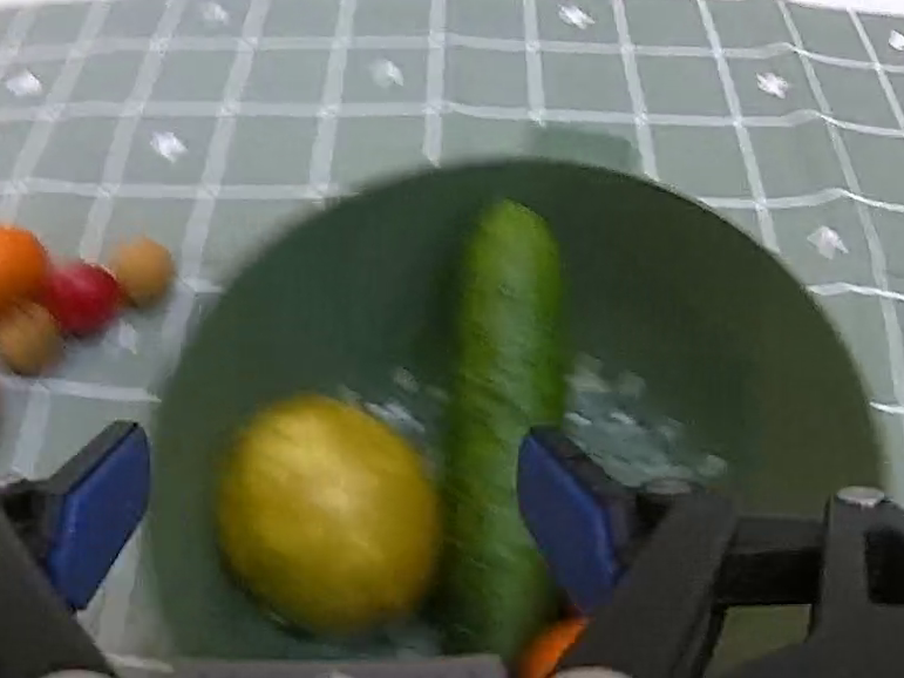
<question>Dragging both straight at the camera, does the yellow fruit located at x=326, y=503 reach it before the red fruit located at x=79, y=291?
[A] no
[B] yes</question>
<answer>B</answer>
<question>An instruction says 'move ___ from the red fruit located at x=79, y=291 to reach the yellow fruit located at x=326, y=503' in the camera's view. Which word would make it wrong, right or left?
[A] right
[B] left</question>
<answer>B</answer>
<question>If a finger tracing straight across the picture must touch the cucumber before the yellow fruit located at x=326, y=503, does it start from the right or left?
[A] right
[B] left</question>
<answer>A</answer>
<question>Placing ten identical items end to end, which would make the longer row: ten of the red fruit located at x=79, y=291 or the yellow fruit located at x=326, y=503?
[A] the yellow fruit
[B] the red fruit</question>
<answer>A</answer>
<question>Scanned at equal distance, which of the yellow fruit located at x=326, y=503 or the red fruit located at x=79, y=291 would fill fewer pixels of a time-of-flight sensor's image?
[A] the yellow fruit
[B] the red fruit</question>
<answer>B</answer>
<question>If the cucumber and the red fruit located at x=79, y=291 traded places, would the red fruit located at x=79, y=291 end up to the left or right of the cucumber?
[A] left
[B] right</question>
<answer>B</answer>
